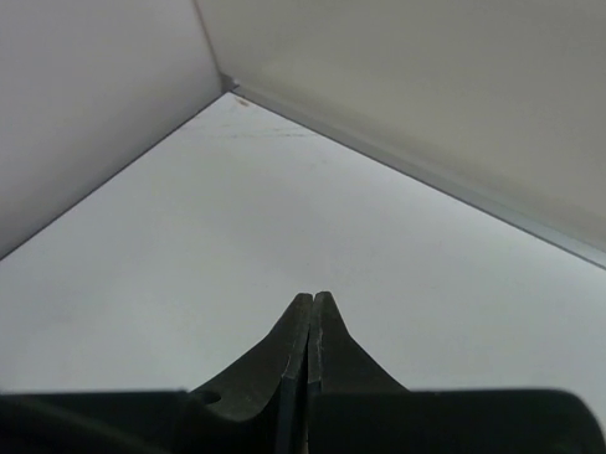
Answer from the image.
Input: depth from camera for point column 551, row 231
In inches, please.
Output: 25.1 in.
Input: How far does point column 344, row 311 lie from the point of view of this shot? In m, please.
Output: 0.621 m.
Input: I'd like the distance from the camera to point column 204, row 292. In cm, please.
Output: 68.9 cm.
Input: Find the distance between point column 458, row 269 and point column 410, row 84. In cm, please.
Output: 26.5 cm.
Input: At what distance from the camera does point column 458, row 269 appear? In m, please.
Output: 0.625 m.
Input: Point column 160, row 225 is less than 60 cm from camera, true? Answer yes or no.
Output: No.
